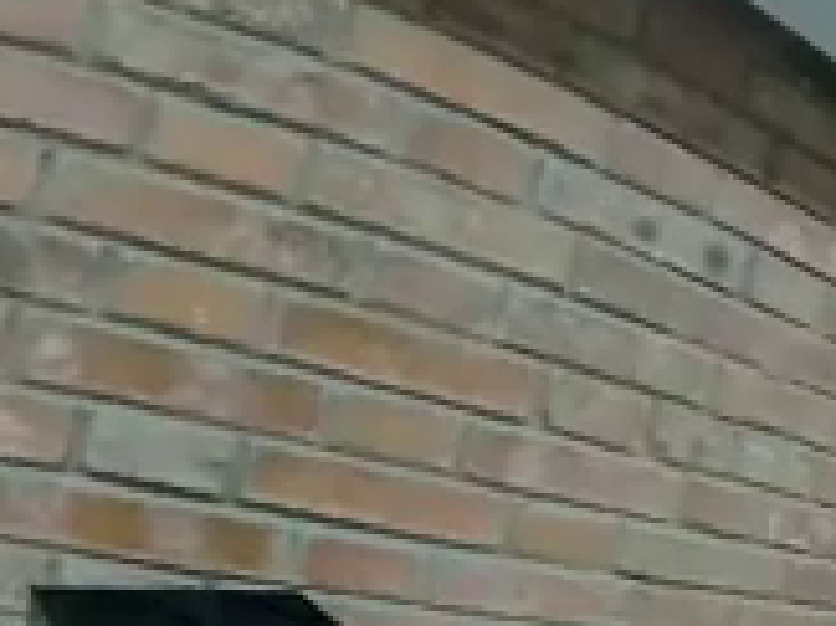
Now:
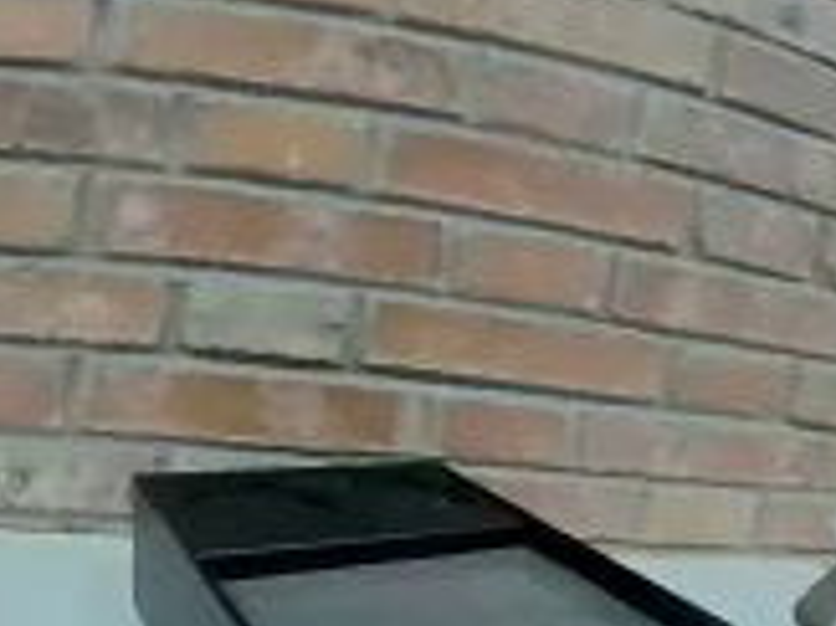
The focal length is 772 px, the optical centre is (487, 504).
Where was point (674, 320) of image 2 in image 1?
[518, 481]
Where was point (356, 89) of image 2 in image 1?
[260, 263]
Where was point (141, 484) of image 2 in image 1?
[35, 593]
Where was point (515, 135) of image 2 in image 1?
[393, 315]
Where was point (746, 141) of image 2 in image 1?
[595, 332]
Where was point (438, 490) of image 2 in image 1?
[294, 620]
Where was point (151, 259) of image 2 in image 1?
[63, 388]
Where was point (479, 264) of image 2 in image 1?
[350, 422]
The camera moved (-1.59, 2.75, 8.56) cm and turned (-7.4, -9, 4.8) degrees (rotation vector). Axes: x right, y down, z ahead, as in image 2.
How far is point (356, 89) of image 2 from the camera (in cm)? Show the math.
Match in image 1: (260, 263)
Lens distortion: too large to triangulate
Estimated depth ≈ 46.6 cm
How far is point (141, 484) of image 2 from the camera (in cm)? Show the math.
Match in image 1: (35, 593)
Lens distortion: too large to triangulate
Estimated depth ≈ 39.0 cm
